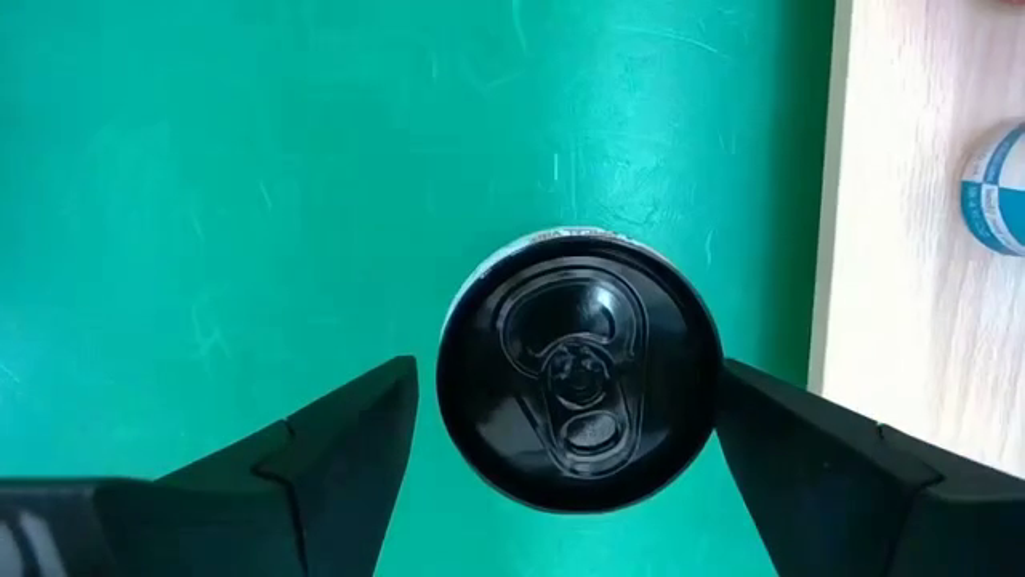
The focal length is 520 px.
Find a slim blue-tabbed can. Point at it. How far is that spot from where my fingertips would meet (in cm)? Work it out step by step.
Where the fingertips would meet: pixel (568, 379), depth ≈ 10.9 cm
Slim blue-tabbed can: pixel (995, 170), depth ≈ 18.6 cm
Forward = object depth - fingertip depth = 18.6 - 10.9 = 7.7 cm
Right of the fingertips ≈ 16.3 cm
Down from the fingertips ≈ -6.2 cm
Distance = sqrt(forward^2 + right^2 + down^2) = sqrt(7.7^2 + 16.3^2 + (-6.2)^2) = 19.1 cm
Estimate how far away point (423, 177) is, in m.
0.246
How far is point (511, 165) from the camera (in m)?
0.245
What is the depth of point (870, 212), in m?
0.204
